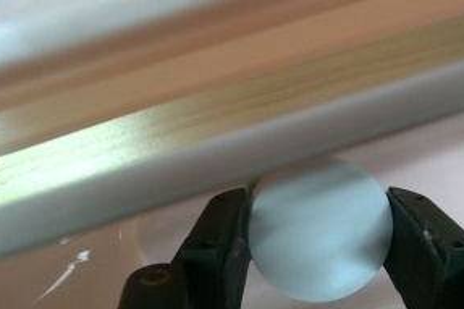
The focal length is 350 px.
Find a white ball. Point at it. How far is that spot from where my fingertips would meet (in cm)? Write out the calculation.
Where the fingertips would meet: at (313, 217), depth ≈ 11.4 cm
White ball: at (320, 235), depth ≈ 9.2 cm
Forward = object depth - fingertip depth = 9.2 - 11.4 = -2.2 cm
Right of the fingertips ≈ 0.0 cm
Down from the fingertips ≈ 0.3 cm
Total distance = sqrt(forward^2 + right^2 + down^2) = sqrt((-2.2)^2 + 0.0^2 + 0.3^2) = 2.2 cm
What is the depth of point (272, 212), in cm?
9.1
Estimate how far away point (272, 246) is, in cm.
9.2
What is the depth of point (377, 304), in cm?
15.8
